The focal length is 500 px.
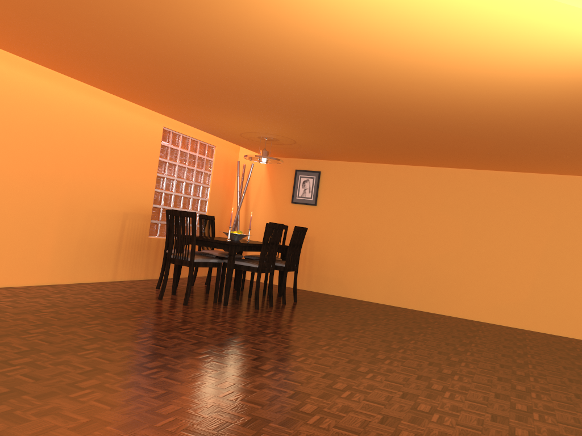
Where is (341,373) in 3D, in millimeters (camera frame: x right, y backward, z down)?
(278, -2789, 860)

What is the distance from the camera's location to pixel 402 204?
6128 mm

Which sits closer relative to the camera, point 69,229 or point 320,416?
point 320,416

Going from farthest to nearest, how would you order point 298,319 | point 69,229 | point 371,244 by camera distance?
point 371,244
point 69,229
point 298,319

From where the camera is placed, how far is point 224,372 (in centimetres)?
252

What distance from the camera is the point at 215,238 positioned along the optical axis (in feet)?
16.5

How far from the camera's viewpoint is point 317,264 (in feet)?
21.4

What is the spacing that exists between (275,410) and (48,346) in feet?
4.23

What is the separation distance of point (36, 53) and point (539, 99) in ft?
10.7

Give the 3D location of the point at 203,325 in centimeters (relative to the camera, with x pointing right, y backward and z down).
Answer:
(-63, -359, 76)

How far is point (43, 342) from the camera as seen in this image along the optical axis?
8.72 feet

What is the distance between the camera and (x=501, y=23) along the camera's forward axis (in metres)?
2.10

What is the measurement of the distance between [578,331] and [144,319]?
14.5ft

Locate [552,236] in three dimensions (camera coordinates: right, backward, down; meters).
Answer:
(2.82, -5.44, 0.20)

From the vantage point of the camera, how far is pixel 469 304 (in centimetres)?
573

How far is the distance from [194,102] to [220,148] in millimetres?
2443

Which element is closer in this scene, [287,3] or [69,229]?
[287,3]

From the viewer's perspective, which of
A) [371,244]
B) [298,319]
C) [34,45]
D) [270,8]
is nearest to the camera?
[270,8]

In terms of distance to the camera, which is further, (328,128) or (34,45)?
(328,128)

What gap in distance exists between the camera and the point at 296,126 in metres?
4.70

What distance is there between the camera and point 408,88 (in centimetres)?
312

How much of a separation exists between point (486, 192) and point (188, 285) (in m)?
3.53

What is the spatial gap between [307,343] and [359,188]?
3.28 metres
